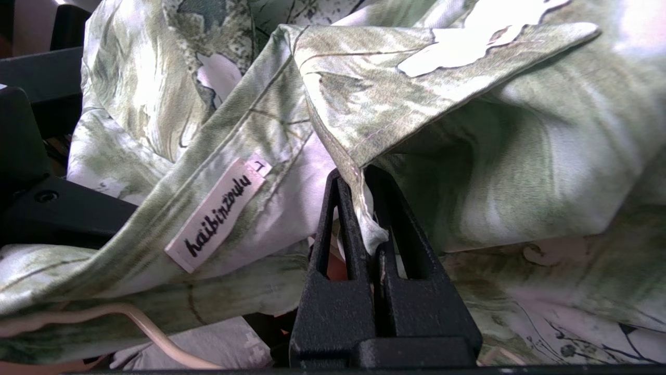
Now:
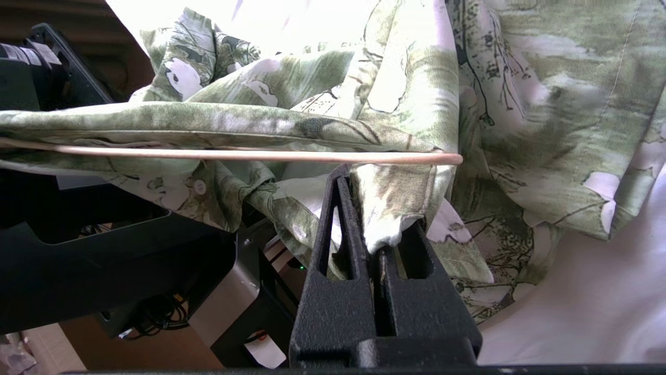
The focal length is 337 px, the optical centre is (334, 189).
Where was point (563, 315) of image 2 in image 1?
out of view
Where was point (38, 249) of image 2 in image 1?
out of view
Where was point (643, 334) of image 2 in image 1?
out of view
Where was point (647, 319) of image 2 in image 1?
out of view
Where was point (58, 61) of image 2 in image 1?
out of view
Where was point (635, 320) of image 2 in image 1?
out of view
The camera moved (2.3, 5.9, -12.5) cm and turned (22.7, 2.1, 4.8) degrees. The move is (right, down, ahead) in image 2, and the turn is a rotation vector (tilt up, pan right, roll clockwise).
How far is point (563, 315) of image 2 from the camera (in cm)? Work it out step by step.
Same point in image 1: out of view, so can't triangulate
Depth by eye ≈ 24.8 cm
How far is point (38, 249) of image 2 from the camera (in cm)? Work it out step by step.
Same point in image 1: out of view, so can't triangulate
Depth by eye ≈ 29.6 cm
